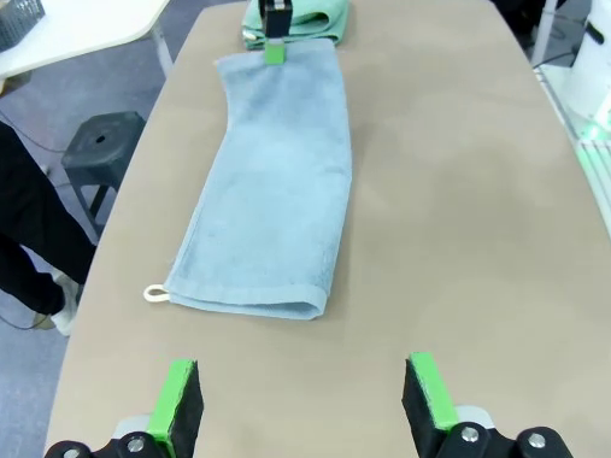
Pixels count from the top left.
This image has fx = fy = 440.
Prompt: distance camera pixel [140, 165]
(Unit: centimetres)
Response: around 55.7 cm

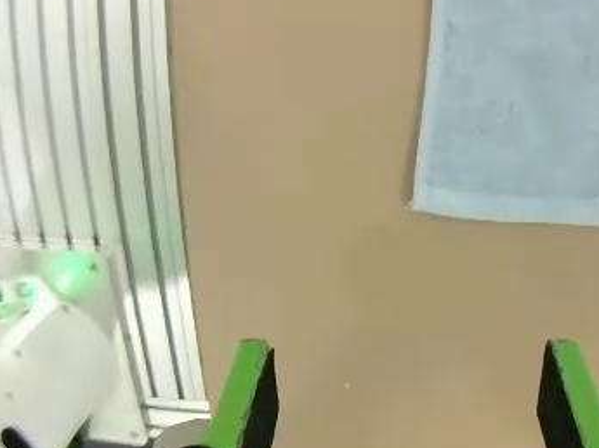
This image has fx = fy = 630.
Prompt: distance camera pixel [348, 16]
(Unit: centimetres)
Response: around 33.1 cm

